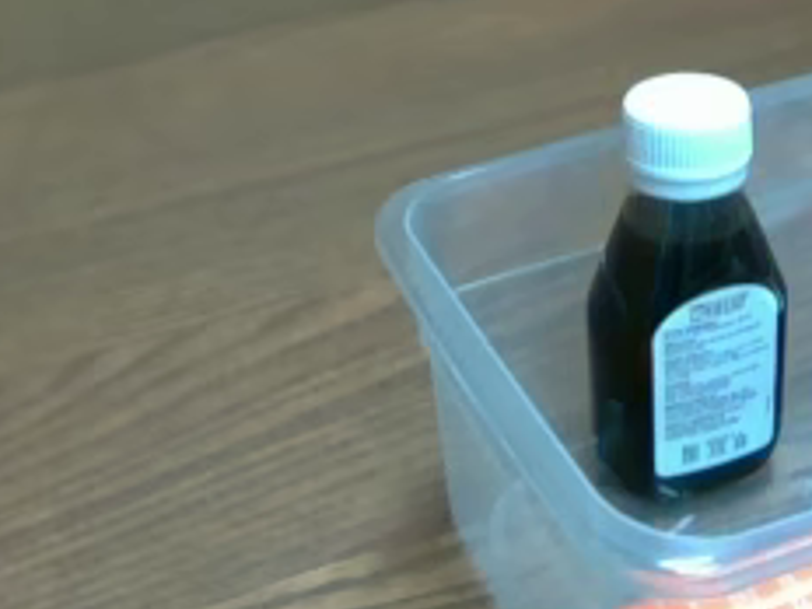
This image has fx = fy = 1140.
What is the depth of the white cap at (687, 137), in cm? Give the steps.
True size: about 3.0 cm
Edge pixels: (687, 75), (687, 197)
Size in the image = 197 - 75 = 122 px
Distance = focal length * true size / size in the image = 1140 * 3.0 / 122 = 28.0 cm
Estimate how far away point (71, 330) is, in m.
0.412
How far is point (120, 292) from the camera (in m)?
0.428
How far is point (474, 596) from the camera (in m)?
0.293
